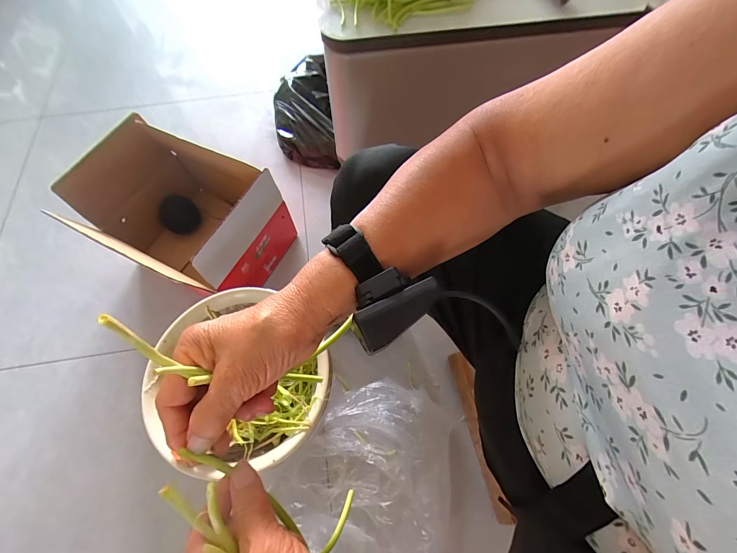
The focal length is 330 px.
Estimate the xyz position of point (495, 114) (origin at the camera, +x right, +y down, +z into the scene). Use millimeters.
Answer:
(100, -127, 261)

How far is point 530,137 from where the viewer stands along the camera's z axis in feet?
0.79

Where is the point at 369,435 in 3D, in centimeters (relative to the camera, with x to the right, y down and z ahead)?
(0.2, 31.8, 66.3)

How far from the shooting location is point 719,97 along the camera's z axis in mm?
159

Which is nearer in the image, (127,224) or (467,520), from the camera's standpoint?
(467,520)

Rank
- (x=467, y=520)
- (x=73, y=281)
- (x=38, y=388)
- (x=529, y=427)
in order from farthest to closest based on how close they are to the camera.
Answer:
(x=73, y=281)
(x=38, y=388)
(x=467, y=520)
(x=529, y=427)

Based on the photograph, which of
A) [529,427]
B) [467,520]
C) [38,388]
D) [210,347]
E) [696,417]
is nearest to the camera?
[696,417]

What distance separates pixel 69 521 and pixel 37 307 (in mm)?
477

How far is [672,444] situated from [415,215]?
0.19 metres

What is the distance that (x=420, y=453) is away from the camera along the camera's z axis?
2.078 ft

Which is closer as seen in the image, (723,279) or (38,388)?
(723,279)

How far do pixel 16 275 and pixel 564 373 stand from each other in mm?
1162

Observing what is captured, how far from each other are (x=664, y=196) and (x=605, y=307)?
0.06 metres

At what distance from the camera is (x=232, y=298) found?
52.6 centimetres

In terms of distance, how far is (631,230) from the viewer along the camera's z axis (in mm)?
178

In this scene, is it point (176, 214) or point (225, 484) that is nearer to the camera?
point (225, 484)

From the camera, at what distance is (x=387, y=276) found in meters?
0.24

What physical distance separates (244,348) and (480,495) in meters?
0.61

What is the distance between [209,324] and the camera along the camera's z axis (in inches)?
8.83

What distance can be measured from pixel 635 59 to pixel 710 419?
0.18m

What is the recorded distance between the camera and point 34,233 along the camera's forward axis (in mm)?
844

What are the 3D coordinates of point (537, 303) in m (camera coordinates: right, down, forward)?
(0.150, 0.024, 0.295)

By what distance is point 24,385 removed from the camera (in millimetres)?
706
